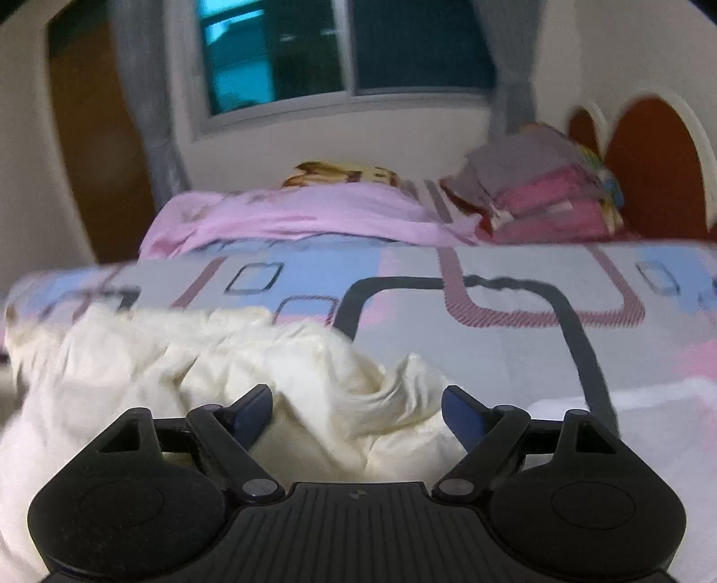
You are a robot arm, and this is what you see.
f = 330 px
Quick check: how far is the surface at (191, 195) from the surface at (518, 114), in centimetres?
roughly 153.0cm

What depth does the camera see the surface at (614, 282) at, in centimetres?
Roughly 33.4cm from the viewpoint.

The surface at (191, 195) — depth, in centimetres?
About 103.5cm from the camera.

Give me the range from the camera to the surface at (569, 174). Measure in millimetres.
The surface at (569, 174) sits about 938mm away.

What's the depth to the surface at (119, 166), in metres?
Approximately 1.590m.

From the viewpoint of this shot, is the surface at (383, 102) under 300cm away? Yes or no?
Yes.

